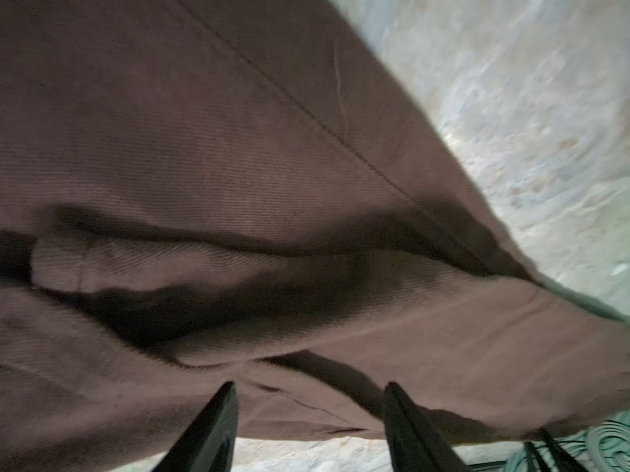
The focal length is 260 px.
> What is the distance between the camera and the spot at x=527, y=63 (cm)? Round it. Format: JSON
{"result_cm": 12}
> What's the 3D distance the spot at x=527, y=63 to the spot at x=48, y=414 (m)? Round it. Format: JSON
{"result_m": 0.23}
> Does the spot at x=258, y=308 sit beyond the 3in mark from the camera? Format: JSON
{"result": true}
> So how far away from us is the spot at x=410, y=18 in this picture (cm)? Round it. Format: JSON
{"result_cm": 9}
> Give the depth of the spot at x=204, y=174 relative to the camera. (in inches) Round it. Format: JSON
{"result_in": 4}
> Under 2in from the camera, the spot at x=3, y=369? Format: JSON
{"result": false}
